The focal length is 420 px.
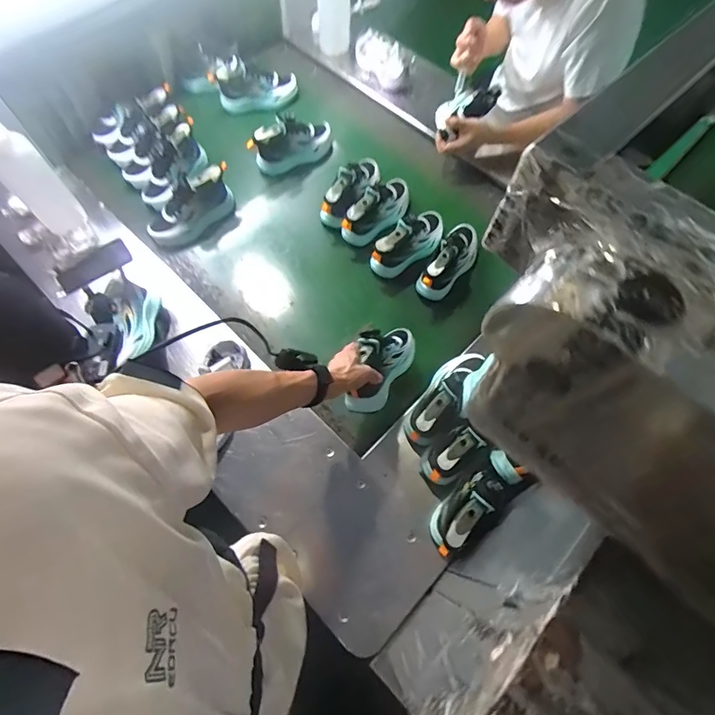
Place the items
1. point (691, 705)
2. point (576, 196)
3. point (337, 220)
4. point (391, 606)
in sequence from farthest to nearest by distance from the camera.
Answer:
1. point (337, 220)
2. point (391, 606)
3. point (691, 705)
4. point (576, 196)

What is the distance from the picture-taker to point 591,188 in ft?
0.846

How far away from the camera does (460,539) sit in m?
0.670

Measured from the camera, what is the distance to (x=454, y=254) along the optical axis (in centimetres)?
90.7

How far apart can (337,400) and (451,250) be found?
40.8cm

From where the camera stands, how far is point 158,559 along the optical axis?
0.826 ft

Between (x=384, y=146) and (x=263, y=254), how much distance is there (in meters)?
0.473

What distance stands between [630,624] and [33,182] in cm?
132.5

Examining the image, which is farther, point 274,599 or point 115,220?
point 115,220

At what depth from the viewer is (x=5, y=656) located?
5.96 inches

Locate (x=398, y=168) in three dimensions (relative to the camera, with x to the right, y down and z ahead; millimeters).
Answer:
(116, -535, 1181)

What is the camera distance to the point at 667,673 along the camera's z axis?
1.133ft

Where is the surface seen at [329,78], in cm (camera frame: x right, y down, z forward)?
(-7.8, -76.3, 114.4)

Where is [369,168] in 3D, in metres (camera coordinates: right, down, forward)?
(0.031, -0.482, 1.065)

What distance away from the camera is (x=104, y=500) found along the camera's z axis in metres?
0.214

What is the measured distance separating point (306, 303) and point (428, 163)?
1.754 ft

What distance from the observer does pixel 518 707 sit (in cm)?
33.6

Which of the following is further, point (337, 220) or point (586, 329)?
point (337, 220)

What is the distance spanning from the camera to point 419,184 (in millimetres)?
1195

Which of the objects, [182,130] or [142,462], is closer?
[142,462]

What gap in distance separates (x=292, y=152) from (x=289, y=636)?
1.045 meters

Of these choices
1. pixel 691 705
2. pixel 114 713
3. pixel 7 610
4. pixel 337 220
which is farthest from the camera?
pixel 337 220

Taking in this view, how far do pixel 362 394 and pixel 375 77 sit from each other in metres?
0.951
